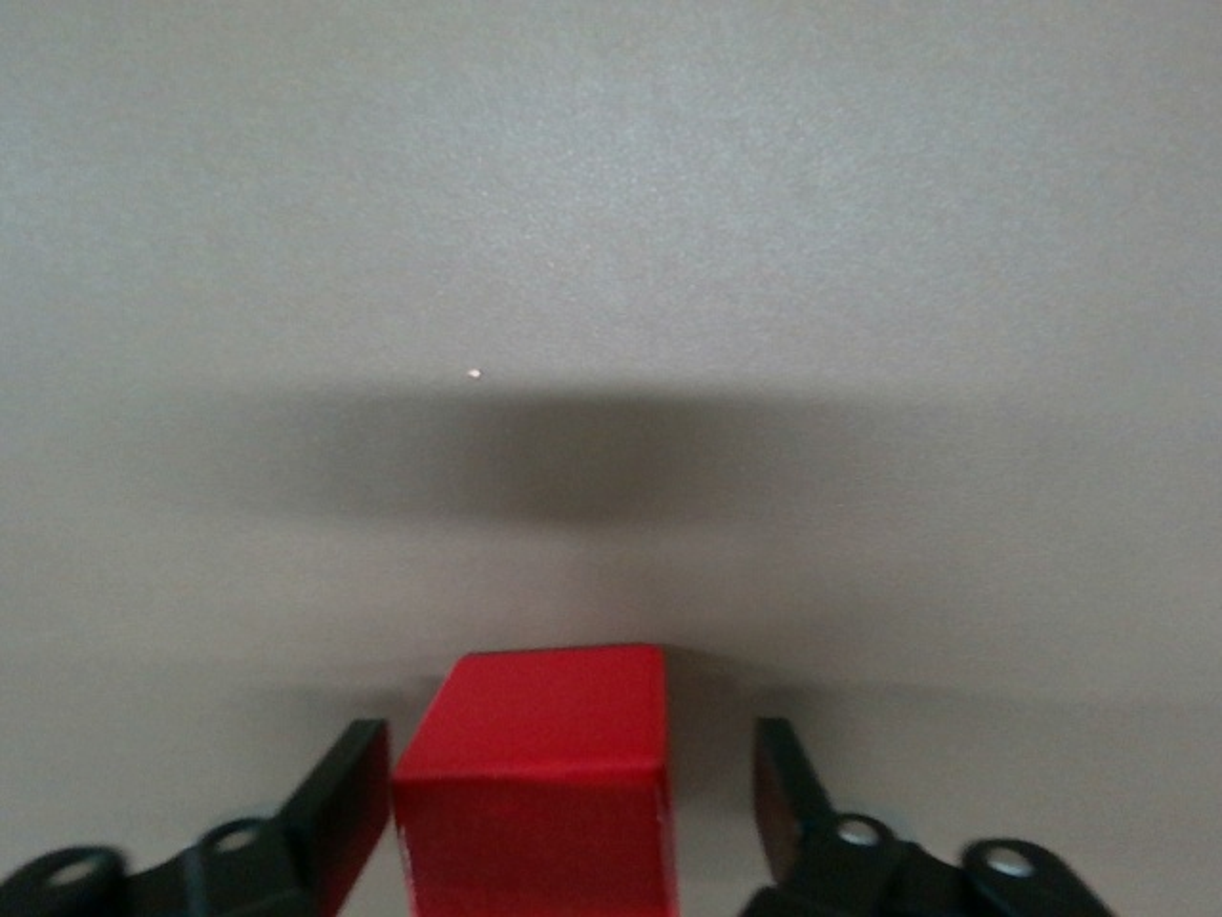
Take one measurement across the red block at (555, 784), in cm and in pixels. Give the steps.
Actual span ~ 4.9 cm
Opposite edges: (394, 791), (668, 780)
Span in the image = sqrt((668 - 394)**2 + (791 - 780)**2) = 274 px
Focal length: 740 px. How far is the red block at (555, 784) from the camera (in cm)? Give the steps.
Distance from the camera = focal length * actual span / span in the image = 740 * 4.9 / 274 = 13.2 cm
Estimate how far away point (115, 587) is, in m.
0.173
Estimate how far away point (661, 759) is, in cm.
13.3
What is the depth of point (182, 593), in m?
0.173
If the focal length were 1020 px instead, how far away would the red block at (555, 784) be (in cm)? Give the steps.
Distance from the camera = focal length * actual span / span in the image = 1020 * 4.9 / 274 = 18.2 cm
